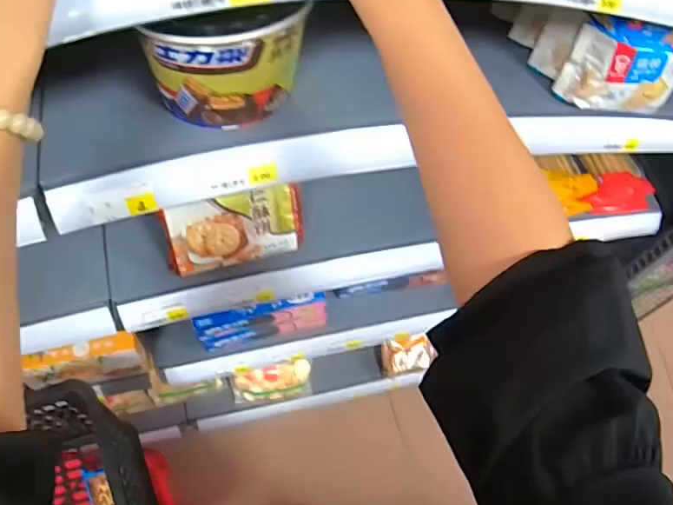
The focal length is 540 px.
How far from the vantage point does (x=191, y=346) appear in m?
0.890

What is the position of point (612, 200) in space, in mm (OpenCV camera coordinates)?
(450, -102, 801)

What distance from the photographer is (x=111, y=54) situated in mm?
510

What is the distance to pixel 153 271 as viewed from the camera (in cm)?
67.9

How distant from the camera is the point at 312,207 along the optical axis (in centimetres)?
71.8

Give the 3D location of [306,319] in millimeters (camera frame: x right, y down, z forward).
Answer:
(-51, 114, 915)

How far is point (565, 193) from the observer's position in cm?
72.3

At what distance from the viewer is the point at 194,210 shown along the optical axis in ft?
2.017

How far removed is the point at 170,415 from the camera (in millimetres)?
1214

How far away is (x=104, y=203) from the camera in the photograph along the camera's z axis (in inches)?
17.08

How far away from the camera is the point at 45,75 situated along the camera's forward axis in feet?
1.604
